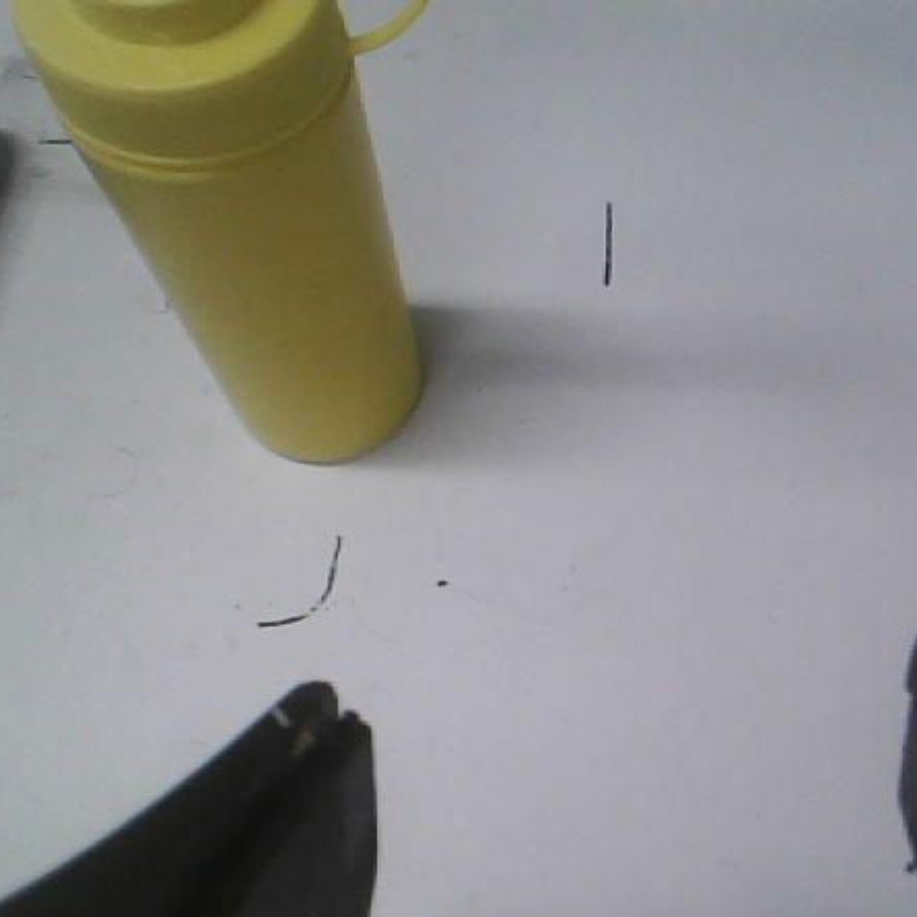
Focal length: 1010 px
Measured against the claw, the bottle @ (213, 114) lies left.
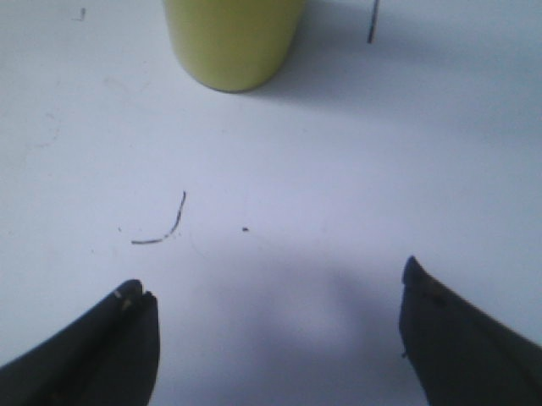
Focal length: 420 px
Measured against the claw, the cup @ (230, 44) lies left.
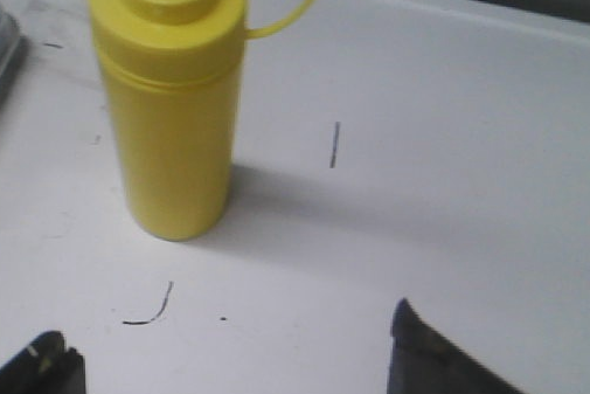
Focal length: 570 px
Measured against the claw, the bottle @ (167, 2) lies left.
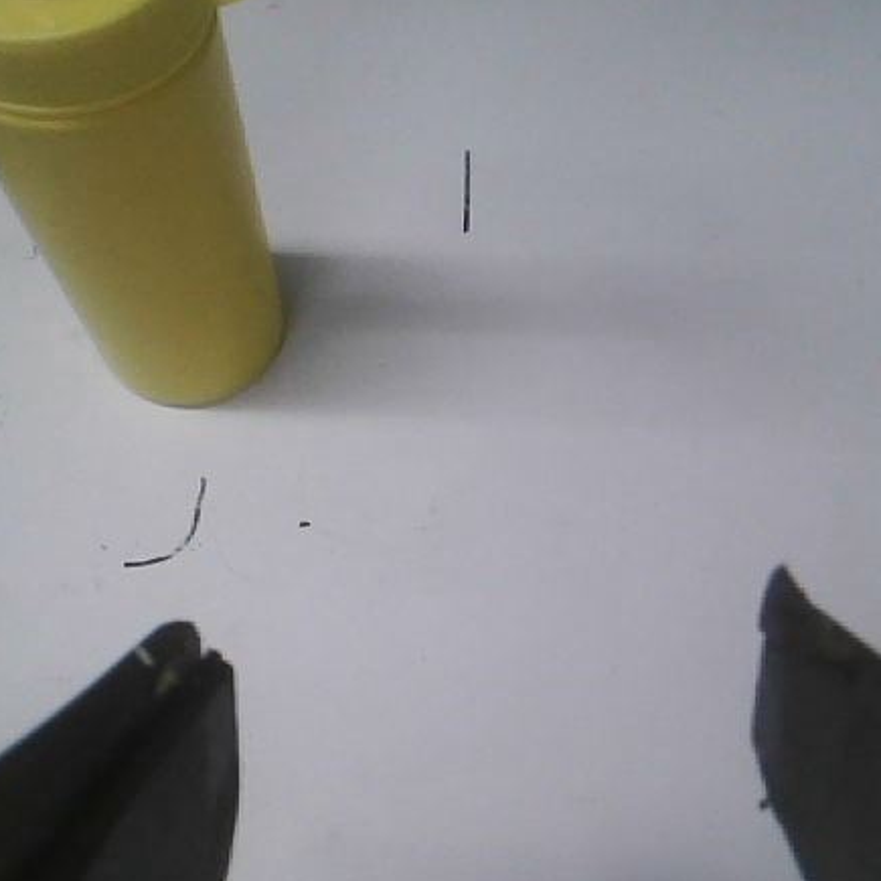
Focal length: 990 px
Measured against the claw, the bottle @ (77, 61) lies left.
